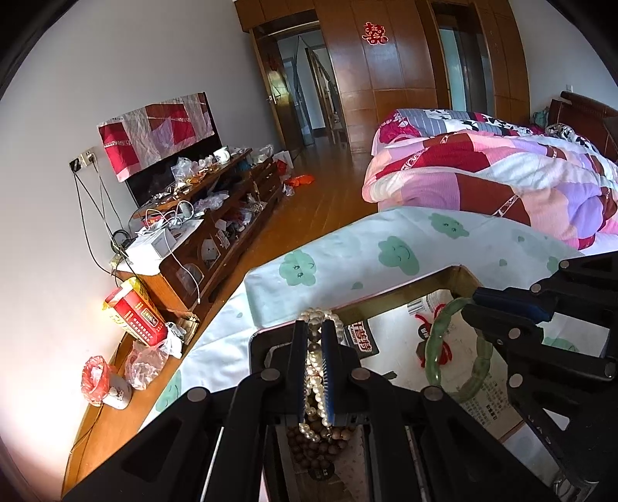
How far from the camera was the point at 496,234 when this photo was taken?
9.85 inches

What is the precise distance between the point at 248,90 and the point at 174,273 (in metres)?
2.281

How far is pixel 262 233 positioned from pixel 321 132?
140.60 inches

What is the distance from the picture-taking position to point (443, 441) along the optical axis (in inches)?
1.71

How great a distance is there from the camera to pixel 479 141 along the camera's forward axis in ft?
1.864

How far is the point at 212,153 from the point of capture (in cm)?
151.6

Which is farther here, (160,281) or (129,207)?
(129,207)

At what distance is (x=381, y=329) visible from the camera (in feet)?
0.669

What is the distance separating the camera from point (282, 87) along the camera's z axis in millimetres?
2709

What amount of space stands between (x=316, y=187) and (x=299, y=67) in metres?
3.107

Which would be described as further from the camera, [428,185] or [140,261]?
[140,261]

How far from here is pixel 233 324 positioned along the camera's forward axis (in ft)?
0.783

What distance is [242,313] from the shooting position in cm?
24.7

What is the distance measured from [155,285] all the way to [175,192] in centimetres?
49.6

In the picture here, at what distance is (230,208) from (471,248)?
1447 mm

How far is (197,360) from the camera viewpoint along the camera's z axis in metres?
0.212

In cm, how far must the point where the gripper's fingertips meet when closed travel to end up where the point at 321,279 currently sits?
13.7

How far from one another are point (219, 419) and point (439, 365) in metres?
0.172

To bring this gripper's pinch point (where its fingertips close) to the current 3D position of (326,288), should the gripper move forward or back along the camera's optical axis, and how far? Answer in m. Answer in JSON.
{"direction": "forward", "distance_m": 0.125}

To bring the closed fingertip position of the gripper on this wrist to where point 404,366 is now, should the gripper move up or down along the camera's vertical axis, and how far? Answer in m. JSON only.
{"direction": "down", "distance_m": 0.048}

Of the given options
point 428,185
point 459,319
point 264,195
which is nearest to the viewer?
point 459,319

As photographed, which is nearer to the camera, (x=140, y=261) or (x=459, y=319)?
(x=459, y=319)

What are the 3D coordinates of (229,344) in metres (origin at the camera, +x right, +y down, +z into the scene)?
(-0.082, 0.079, 0.220)

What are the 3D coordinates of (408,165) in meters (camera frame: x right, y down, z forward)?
(0.330, -0.340, 0.707)

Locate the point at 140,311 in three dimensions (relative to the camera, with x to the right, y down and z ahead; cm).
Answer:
(-82.6, 21.9, 91.7)

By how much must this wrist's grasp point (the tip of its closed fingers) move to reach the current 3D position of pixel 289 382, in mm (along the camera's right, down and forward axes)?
(-7, 6, -55)

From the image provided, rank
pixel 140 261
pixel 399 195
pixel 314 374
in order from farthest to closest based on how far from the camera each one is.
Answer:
1. pixel 140 261
2. pixel 399 195
3. pixel 314 374
